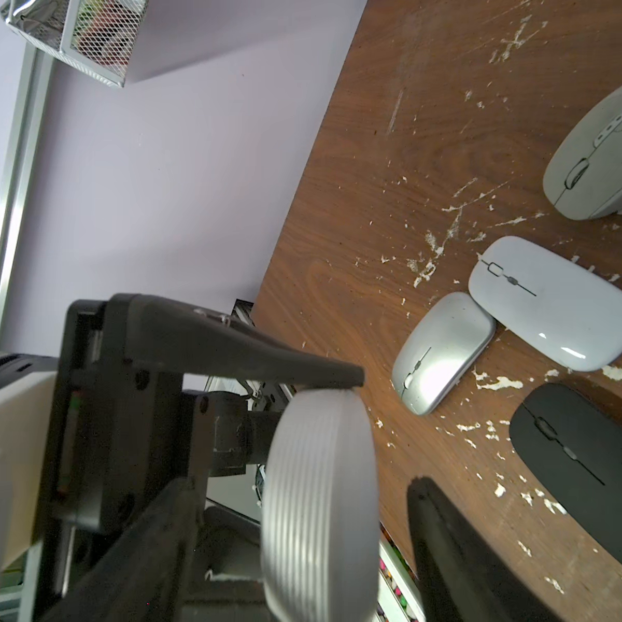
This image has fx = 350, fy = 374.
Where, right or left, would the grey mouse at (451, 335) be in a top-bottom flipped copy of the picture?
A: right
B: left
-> A: right
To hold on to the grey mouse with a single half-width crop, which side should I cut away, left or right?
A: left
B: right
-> A: left
